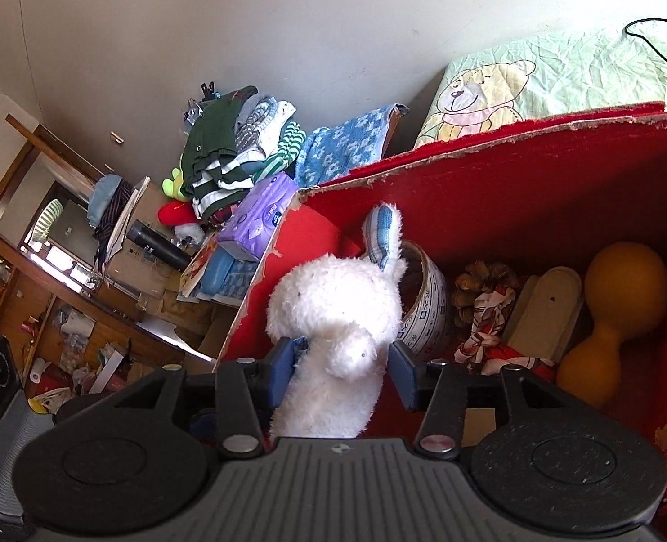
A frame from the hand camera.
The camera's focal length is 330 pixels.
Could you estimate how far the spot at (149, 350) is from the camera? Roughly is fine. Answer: 214cm
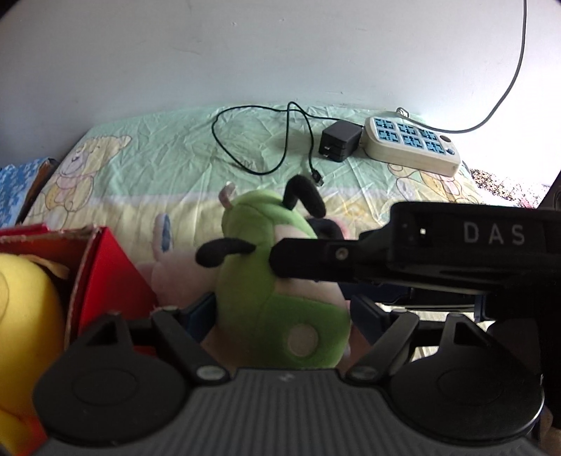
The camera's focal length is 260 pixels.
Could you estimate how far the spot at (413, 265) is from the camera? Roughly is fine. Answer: 7cm
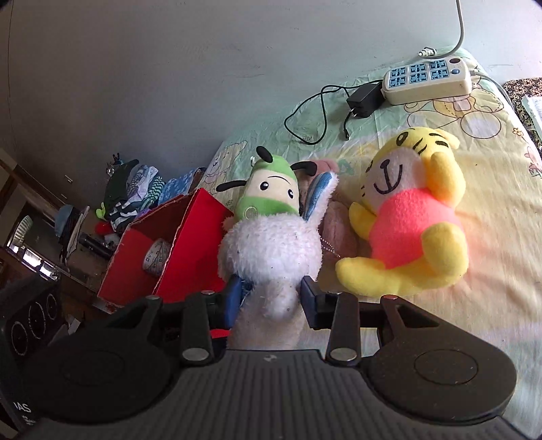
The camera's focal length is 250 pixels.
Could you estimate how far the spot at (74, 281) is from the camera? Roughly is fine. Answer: 304cm
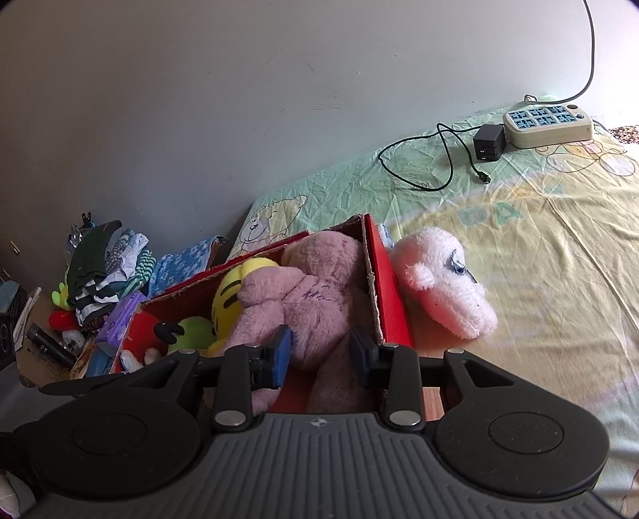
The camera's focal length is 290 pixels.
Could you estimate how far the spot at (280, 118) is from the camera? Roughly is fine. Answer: 58cm
